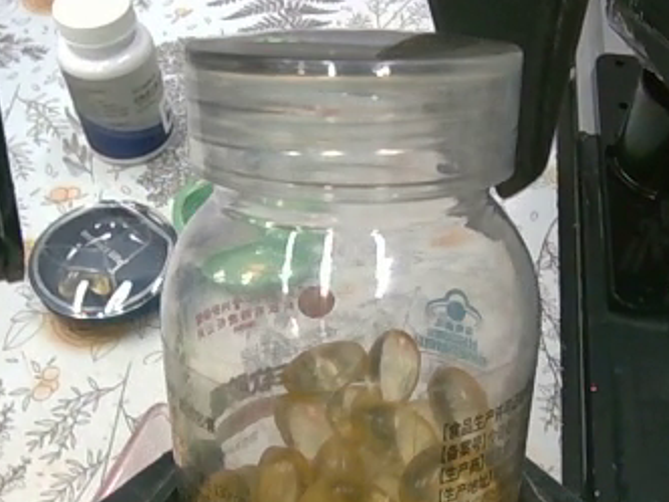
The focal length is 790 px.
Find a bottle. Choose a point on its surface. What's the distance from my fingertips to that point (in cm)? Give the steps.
Where the fingertips would meet: at (349, 462), depth: about 14.9 cm
Bottle: at (105, 45), depth: about 39.1 cm
Ahead = object depth - fingertip depth = 39.1 - 14.9 = 24.2 cm
Right of the fingertips: about -12.4 cm
Down from the fingertips: about -17.7 cm
Straight-line distance = sqrt(ahead^2 + right^2 + down^2) = sqrt(24.2^2 + (-12.4)^2 + (-17.7)^2) = 32.4 cm
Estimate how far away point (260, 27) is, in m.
0.522
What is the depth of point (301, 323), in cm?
9.0
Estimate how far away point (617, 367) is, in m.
0.382
